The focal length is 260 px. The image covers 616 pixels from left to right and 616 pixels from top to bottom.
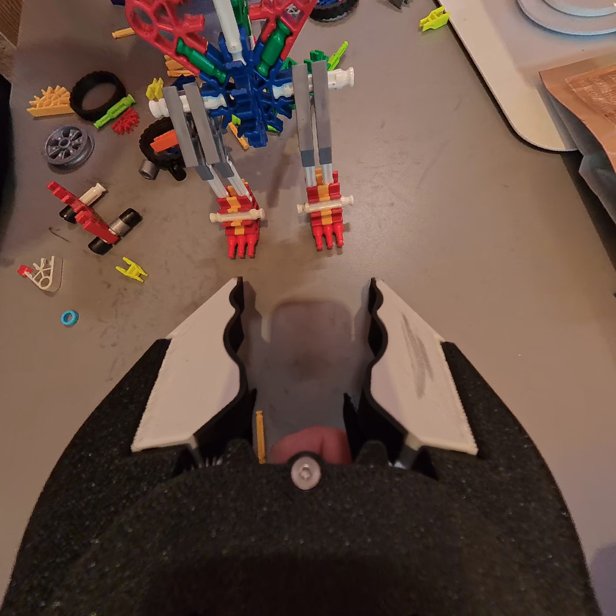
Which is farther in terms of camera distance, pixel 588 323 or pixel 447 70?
pixel 447 70

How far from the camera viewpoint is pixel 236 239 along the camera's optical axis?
16.3 cm

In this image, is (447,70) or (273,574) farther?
(447,70)

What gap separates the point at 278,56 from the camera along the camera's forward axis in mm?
96

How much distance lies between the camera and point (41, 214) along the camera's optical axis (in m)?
0.19

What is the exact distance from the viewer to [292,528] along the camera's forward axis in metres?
0.04

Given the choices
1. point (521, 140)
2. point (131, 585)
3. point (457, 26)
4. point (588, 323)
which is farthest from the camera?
point (457, 26)

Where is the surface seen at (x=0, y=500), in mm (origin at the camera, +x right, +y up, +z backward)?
(-176, -110, -147)

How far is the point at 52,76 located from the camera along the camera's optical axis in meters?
0.23

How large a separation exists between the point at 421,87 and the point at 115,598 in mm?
267

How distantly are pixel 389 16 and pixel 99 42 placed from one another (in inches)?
9.95

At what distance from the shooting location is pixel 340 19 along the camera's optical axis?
8.08 inches

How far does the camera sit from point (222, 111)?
0.11m

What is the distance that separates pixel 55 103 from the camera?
21.3cm

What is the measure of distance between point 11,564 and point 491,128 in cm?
37.9

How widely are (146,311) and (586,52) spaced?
33.0 centimetres

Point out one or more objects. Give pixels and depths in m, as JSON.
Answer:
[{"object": "orange rod", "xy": [260, 436], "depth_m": 0.137}, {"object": "brown packet", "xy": [586, 93], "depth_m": 0.152}]

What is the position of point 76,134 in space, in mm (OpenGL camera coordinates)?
(-183, 137, -204)
